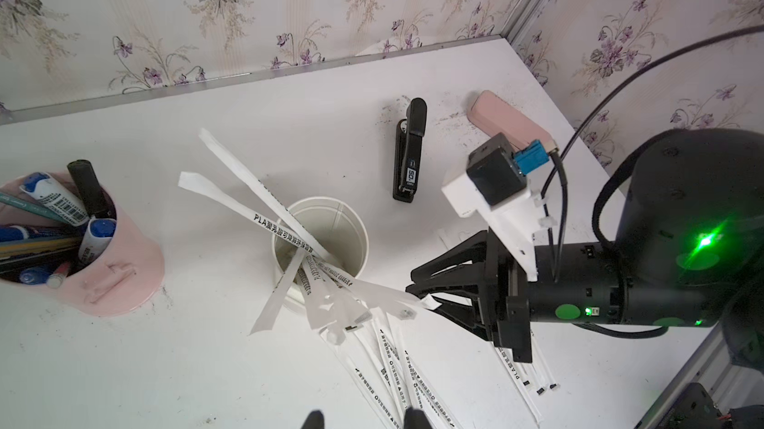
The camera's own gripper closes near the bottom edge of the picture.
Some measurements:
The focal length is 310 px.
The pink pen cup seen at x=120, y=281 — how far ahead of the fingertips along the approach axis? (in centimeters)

17.3

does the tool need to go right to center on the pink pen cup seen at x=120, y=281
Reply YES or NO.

NO.

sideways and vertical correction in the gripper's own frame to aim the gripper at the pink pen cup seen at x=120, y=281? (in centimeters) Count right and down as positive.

[-22.6, 5.9]

